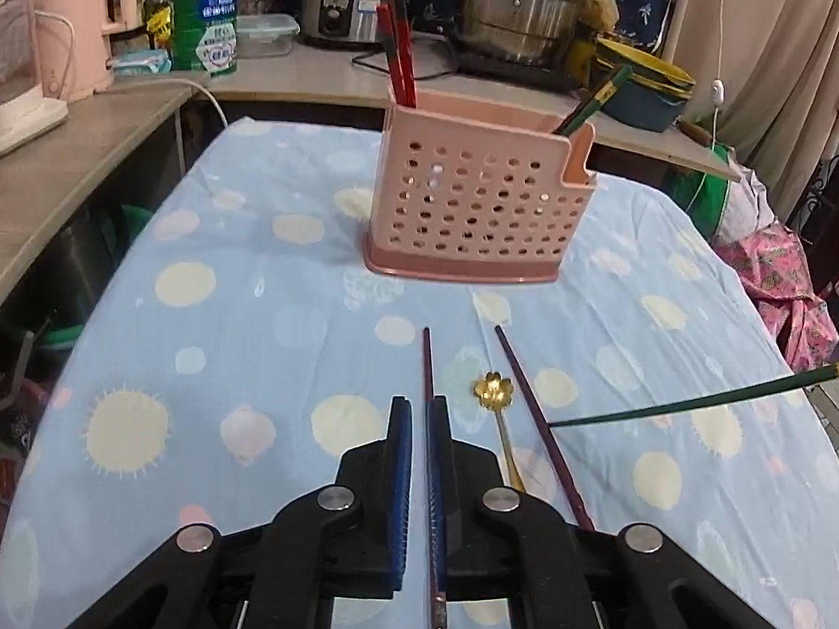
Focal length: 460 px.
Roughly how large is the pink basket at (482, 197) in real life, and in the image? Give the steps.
Actual span ≈ 15.8 cm
Edges: (469, 282), (497, 102)
Apparent span = √((497 - 469)² + (282 - 102)²) = 182 px
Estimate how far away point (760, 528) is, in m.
0.245
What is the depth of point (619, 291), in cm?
43.1
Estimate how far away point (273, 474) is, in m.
0.242
